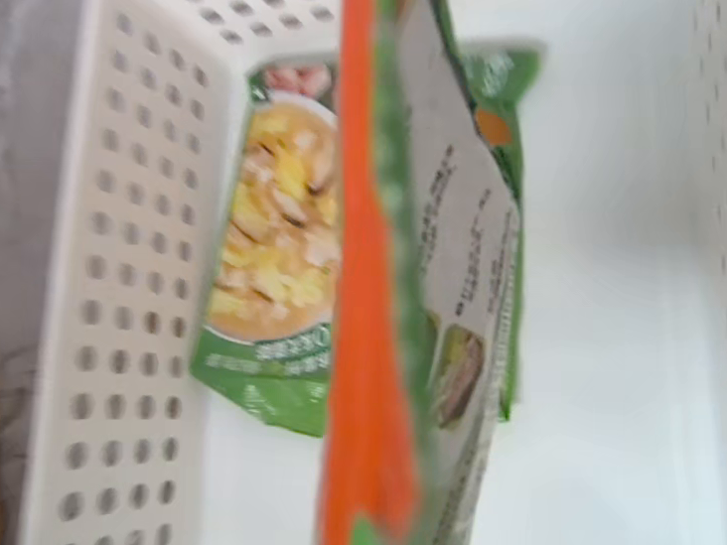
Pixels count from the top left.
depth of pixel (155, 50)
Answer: ~248 millimeters
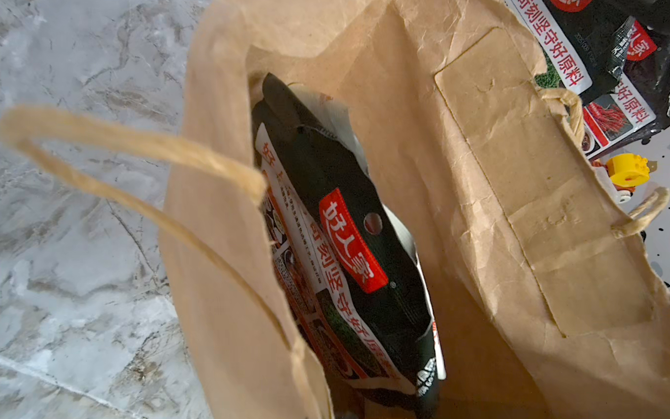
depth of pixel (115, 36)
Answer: ~393 millimeters
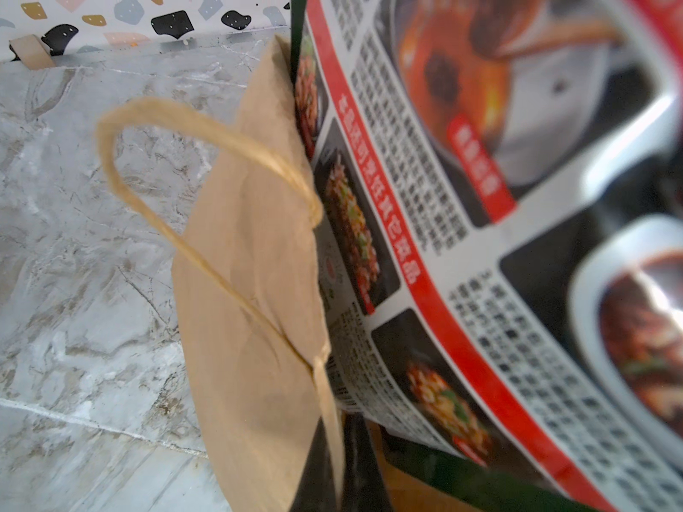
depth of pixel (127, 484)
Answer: ~292 millimeters
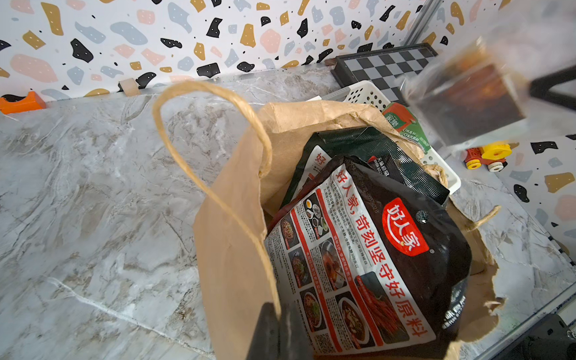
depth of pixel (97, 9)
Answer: ~399 millimeters
